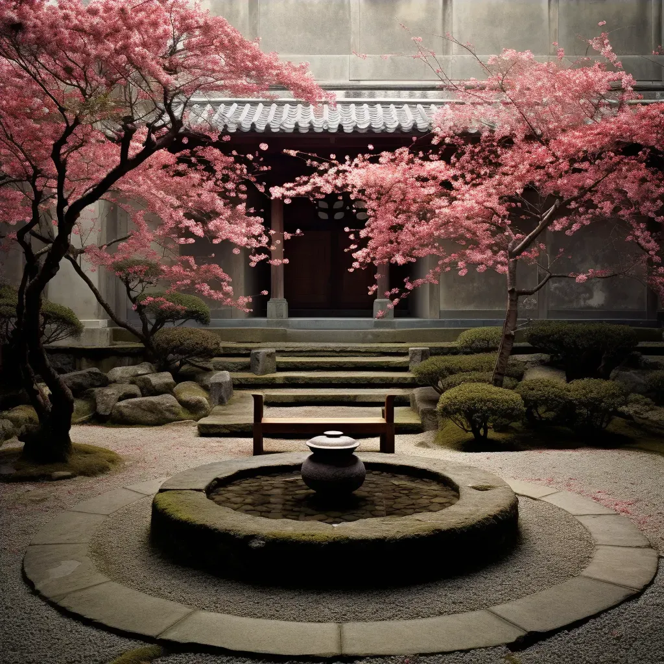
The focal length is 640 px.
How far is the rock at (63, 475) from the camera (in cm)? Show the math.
Endpoints: (50, 476), (73, 473)
Actual span ≈ 23.0 cm
Span in pixels = √((73 − 50)² + (476 − 473)²) = 23 px
Depth = focal length × actual span ÷ span in pixels = 640 × 23.0 ÷ 23 = 640.0 cm
